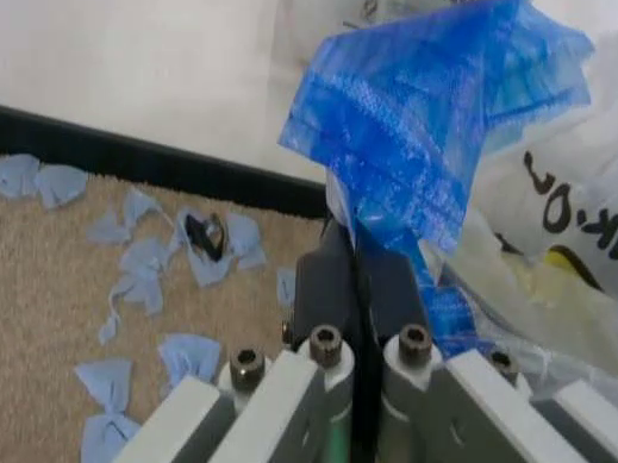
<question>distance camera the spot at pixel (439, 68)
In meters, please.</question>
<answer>0.121</answer>
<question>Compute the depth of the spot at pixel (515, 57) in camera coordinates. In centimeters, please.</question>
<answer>12.4</answer>
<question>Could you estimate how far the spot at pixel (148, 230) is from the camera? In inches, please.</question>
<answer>18.8</answer>
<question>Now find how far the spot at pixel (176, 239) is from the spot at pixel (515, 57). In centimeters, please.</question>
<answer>43.1</answer>
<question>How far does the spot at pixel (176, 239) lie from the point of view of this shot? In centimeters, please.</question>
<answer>48.4</answer>
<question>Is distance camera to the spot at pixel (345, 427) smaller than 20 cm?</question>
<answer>yes</answer>
